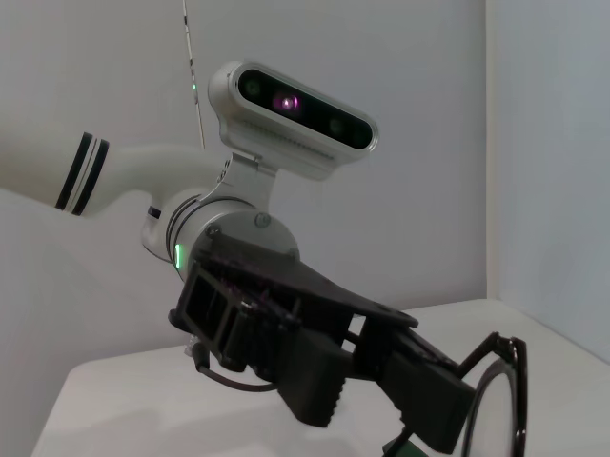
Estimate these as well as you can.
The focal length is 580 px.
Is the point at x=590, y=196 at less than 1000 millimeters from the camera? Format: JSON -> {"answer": true}
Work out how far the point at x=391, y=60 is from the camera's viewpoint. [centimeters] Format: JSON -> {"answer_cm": 72.8}
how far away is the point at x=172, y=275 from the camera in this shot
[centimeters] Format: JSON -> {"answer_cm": 73.8}
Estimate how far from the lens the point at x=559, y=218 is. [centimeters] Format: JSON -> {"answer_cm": 67.3}
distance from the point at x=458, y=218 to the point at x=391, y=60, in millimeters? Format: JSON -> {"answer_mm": 237}
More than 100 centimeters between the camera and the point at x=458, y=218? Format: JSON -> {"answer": false}
